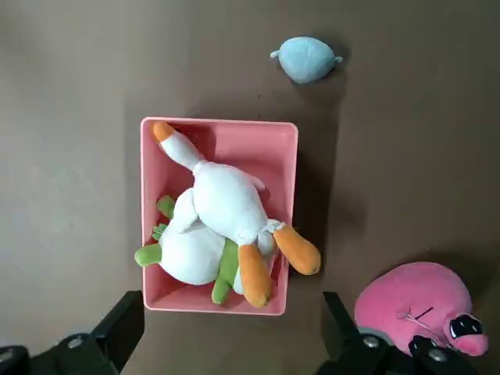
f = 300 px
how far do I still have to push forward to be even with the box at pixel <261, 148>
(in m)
0.420 m
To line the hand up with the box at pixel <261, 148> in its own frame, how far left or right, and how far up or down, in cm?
2.6 cm right and 8.2 cm up
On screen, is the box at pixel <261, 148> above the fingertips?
yes
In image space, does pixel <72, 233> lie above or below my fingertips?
above
